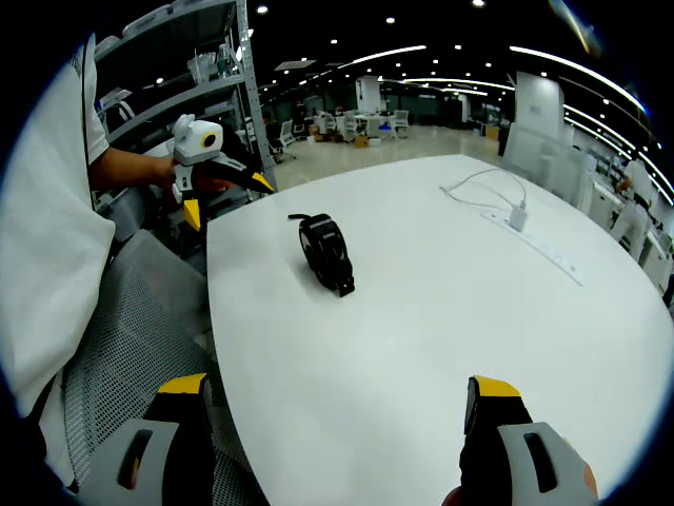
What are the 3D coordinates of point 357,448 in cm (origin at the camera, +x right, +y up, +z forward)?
(1.6, -16.3, 15.3)

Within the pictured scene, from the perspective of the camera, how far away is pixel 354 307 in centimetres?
27.9

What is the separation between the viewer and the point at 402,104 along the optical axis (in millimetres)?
4249

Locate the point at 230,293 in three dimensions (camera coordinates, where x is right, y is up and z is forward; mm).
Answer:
(-170, -41, 317)

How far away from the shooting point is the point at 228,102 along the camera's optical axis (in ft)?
4.408

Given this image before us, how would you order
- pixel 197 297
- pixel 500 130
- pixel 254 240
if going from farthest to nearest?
pixel 500 130 > pixel 254 240 > pixel 197 297

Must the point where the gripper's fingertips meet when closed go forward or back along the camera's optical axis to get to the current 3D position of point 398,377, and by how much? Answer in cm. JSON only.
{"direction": "forward", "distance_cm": 7.8}

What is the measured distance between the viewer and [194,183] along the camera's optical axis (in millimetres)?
301

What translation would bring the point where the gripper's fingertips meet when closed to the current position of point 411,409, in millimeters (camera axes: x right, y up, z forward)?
(65, -75, 50)

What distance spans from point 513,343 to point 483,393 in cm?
20.3

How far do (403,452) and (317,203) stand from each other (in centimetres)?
50.3

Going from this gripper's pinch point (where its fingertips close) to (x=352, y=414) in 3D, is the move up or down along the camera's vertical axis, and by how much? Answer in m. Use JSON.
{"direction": "down", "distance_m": 0.078}

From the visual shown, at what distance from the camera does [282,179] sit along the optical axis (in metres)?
2.588

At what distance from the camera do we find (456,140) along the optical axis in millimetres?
3598

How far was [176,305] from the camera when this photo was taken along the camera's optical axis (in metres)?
0.260

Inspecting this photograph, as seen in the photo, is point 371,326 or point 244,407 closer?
point 244,407

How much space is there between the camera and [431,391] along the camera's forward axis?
186 mm

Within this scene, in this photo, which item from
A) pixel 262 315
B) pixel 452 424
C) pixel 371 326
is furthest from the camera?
pixel 262 315

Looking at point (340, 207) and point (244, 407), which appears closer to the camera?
point (244, 407)

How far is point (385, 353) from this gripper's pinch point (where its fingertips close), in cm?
11.5

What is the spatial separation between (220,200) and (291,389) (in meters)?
0.970

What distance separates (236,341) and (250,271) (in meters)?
0.134

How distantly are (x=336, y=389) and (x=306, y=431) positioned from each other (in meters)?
0.054

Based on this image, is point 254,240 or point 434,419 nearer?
point 434,419

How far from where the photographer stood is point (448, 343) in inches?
8.86

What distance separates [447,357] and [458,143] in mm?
4685

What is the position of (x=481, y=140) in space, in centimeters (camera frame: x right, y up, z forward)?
(329.3, 293.5, 378.8)
